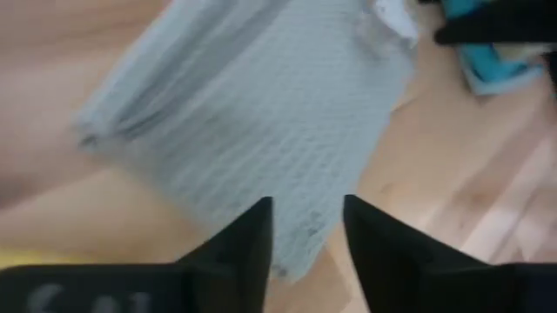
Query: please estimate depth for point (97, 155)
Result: 116 millimetres
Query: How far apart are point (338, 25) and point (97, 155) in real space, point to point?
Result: 164 millimetres
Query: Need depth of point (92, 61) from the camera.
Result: 119 millimetres
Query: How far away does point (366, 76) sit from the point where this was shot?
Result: 200 millimetres
